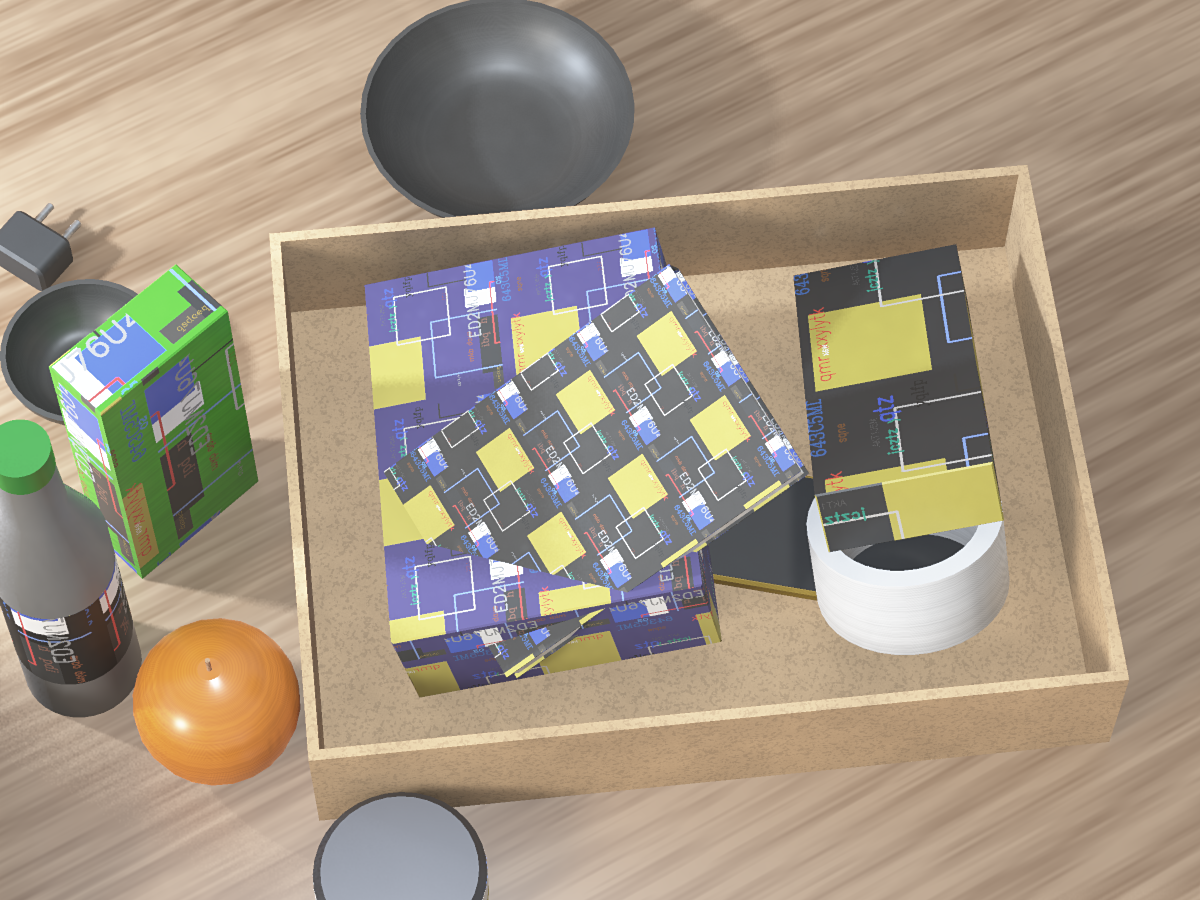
The distance of the bowl at (497, 109) from the box at (158, 418) is about 34cm.
The camera sees the box at (158, 418) at a depth of 171cm.
A straight line from the surface at (558, 502) to the charger at (35, 248) would be 35cm long.
The depth at the charger at (35, 248) is 188cm.
The depth at the bottle at (61, 583) is 165cm.
The distance separating the bottle at (61, 583) and the surface at (847, 594) is roughly 39cm.
distance from the surface at (1008, 204) to the surface at (797, 645) is roughly 27cm
